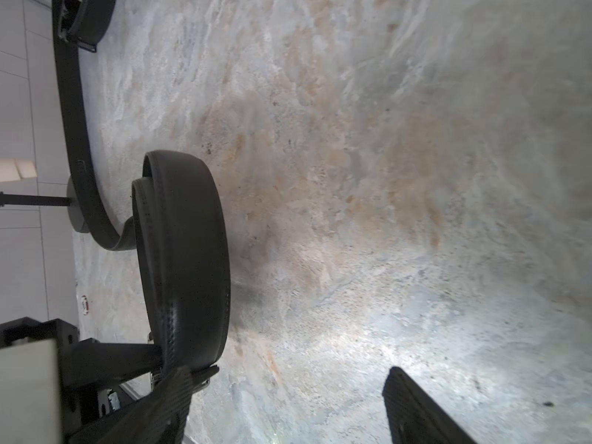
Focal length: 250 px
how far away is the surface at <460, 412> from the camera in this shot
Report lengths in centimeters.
13.9 centimeters.
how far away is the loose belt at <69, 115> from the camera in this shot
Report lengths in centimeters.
48.1 centimeters.
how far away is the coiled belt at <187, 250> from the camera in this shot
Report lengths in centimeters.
14.6 centimeters.
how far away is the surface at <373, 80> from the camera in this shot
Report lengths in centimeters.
16.3 centimeters.
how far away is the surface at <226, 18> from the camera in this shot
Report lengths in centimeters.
24.2 centimeters.
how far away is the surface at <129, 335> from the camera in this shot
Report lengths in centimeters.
40.4 centimeters.
